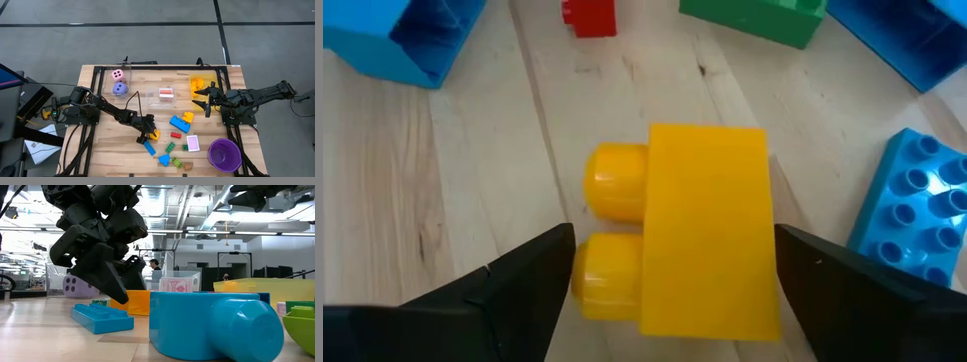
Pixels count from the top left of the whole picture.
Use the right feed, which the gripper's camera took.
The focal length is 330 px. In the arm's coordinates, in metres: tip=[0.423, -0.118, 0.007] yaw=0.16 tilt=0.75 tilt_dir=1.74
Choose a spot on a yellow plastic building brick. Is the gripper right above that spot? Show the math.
Yellow plastic building brick: pixel (700, 233)
Spot straight below the gripper: (676, 240)
Gap right in the picture ≈ 0.006 m
Gap up in the picture ≈ -0.001 m
Picture right, in the arm's axes = (cos(yaw), sin(yaw)) = (cos(0.16), sin(0.16)) = (0.987, 0.159)
Picture up, in the arm's axes = (-sin(yaw), cos(yaw)) = (-0.159, 0.987)
Move = gap right · picture right + gap up · picture up = 0.006 · (0.987, 0.159) + (-0.001) · (-0.159, 0.987) = (0.006, 0.000) m
Goal = tip + move = (0.423, -0.118) + (0.006, 0.000) = (0.429, -0.118) m
Length of the move = √(0.006² + 0.000²) = 0.006 m
Lined up (within 0.02 m)? 0.006 < 0.02, so yes
